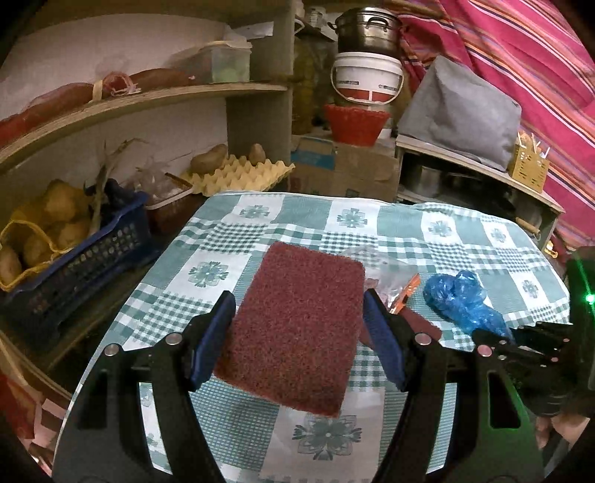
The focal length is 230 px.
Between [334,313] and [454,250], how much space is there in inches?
11.59

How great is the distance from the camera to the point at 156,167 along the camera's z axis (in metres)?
0.455

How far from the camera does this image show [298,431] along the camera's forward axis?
12.0 cm

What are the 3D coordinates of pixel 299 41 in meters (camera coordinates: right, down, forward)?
(0.008, -0.746, 0.639)

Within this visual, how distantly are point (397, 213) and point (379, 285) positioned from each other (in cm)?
16.9

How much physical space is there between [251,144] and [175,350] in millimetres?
795

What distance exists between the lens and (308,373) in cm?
8.7

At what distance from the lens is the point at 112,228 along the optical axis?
26.7 cm

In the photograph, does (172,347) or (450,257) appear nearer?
(172,347)

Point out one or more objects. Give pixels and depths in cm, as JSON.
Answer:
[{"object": "red basket", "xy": [353, 123], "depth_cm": 66.1}, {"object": "cardboard box", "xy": [346, 167], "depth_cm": 67.8}, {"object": "white bucket", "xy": [366, 78], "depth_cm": 71.1}, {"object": "egg tray", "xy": [238, 175], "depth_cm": 64.0}, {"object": "checked tablecloth", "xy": [428, 238], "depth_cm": 32.3}, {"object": "crumpled blue plastic bag", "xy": [461, 301], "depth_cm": 18.1}]

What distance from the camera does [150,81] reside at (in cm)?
28.9

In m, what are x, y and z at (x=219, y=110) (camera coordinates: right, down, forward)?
(-0.279, -0.453, 0.705)

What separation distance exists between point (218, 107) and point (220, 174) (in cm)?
27.9

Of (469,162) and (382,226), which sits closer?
(382,226)

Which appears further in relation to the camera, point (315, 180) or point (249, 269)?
point (315, 180)

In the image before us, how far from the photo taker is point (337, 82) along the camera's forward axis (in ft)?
2.643

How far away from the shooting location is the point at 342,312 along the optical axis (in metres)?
0.107

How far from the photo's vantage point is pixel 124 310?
0.635ft
